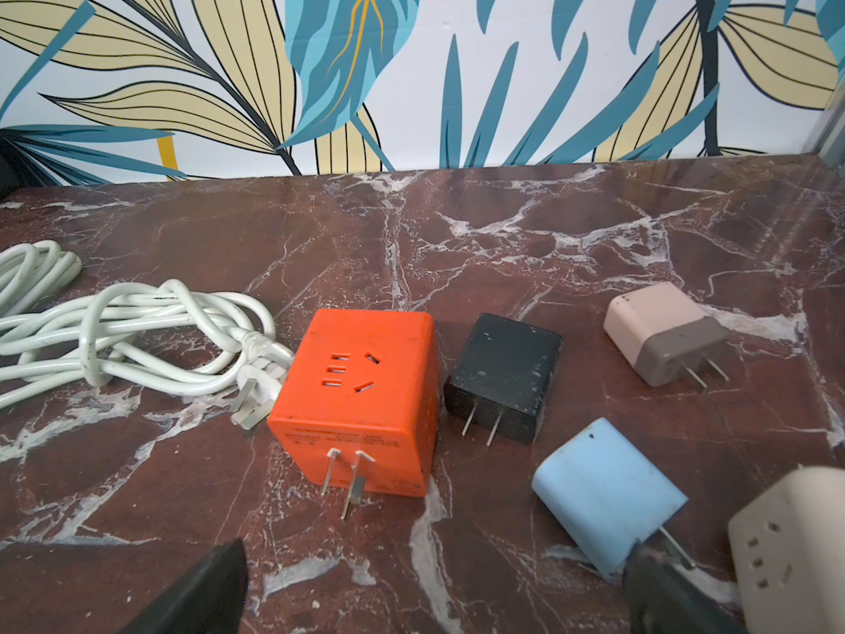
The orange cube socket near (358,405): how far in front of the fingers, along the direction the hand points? 2.4 inches
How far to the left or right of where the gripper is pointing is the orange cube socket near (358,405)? left: 1.1 inches
